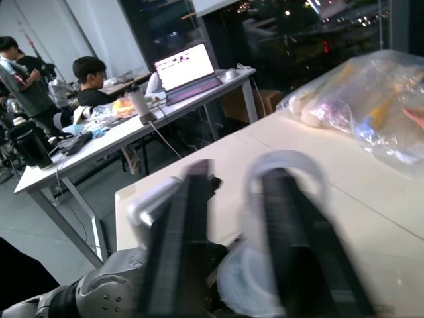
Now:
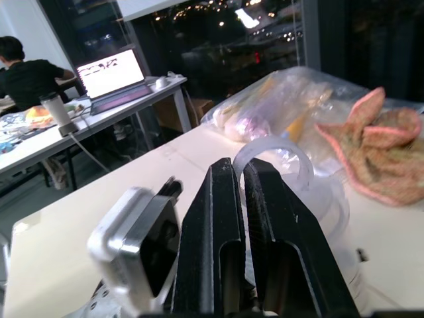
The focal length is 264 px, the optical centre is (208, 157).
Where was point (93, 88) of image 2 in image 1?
[168, 81]
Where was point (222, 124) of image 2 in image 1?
[298, 111]
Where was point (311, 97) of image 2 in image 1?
[399, 80]
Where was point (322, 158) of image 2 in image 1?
[411, 142]
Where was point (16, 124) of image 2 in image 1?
[105, 114]
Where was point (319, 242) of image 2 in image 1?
on the gripper
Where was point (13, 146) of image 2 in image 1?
[104, 132]
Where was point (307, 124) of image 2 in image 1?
[394, 108]
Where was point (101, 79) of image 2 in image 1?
[174, 72]
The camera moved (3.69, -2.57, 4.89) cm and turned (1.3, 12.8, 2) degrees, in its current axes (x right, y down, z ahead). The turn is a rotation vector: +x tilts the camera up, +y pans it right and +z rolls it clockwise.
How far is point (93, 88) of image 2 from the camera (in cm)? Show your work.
Same point in image 1: (168, 81)
Lens distortion: small
Without the rotation = (168, 81) rotated by (-1.3, -12.8, -2) degrees = (102, 85)
Parallax in x = 102 − 93 = 9 px, too small to triangulate
Depth ≈ 154.5 cm
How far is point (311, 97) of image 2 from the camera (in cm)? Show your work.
Same point in image 1: (399, 80)
Lens distortion: small
Without the rotation = (399, 80) rotated by (-1.3, -12.8, -2) degrees = (317, 90)
Parallax in y = 90 − 97 = -7 px, too small to triangulate
Depth ≈ 60.9 cm
